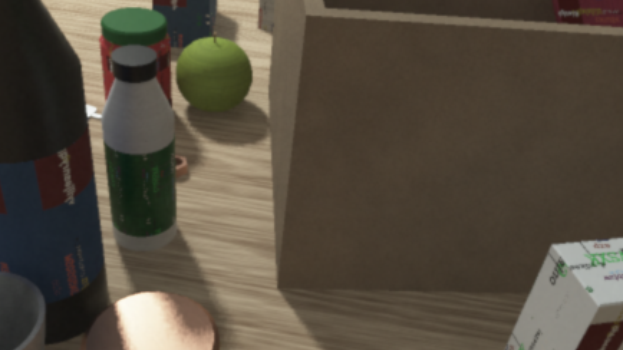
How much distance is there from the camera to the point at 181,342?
0.398 metres

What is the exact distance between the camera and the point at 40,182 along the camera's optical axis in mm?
351

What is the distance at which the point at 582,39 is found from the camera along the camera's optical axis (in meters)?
0.380

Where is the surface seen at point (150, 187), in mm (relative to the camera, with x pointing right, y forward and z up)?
(-118, 469, -9)

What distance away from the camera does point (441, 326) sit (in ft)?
1.565

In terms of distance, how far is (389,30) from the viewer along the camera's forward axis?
1.204 feet

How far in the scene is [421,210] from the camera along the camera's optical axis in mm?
452

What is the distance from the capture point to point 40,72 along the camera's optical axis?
323mm

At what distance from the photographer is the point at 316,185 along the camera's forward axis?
431mm

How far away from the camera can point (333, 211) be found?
446 mm
